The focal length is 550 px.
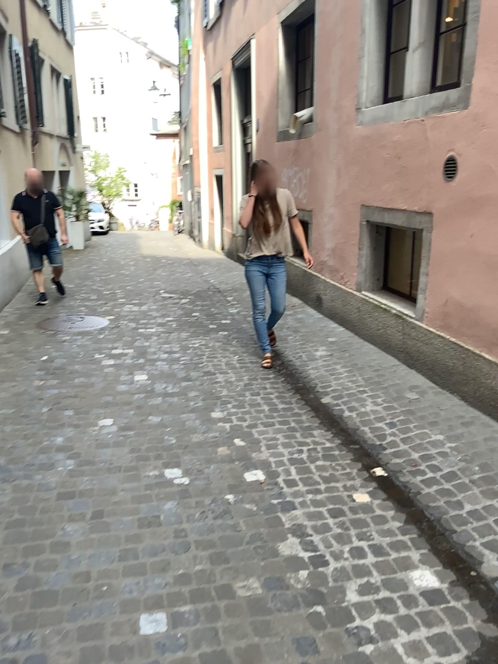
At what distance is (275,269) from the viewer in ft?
14.6

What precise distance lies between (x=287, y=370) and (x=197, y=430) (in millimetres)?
1292

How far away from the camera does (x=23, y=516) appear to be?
7.99 feet

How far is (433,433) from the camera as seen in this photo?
3279mm

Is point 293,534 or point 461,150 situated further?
point 461,150

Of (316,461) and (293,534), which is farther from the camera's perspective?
(316,461)

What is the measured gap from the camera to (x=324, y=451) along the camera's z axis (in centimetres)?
318

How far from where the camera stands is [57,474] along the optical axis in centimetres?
280

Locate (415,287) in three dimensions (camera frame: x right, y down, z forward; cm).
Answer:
(132, -29, 435)

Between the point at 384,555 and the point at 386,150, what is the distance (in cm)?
312

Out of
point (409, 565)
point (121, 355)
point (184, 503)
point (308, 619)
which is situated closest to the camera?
point (308, 619)

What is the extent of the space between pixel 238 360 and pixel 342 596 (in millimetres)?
2820

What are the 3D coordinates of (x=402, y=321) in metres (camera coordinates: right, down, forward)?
(1.19, -0.02, 4.26)

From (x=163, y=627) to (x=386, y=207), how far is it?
349 cm

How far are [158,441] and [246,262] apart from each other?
183cm

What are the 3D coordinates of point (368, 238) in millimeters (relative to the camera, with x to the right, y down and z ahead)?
(1083, -774, 4969)

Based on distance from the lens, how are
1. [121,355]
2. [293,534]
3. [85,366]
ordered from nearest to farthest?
[293,534] → [85,366] → [121,355]

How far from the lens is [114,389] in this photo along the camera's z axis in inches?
157

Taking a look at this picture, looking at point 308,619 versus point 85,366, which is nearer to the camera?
point 308,619

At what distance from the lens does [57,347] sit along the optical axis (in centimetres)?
486

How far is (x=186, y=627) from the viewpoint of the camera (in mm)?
1860

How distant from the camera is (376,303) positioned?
4785 mm

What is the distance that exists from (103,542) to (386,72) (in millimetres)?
4047
